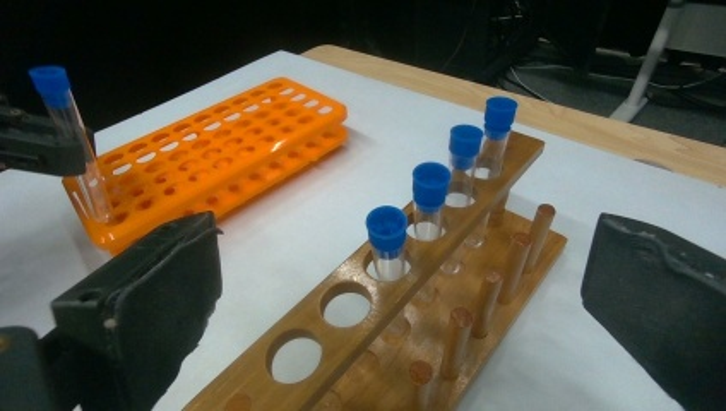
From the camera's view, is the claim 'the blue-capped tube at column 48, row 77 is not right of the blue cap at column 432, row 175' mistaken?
no
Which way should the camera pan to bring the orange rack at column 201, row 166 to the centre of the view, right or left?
left
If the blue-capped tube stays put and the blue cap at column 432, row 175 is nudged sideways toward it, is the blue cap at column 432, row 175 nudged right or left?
left
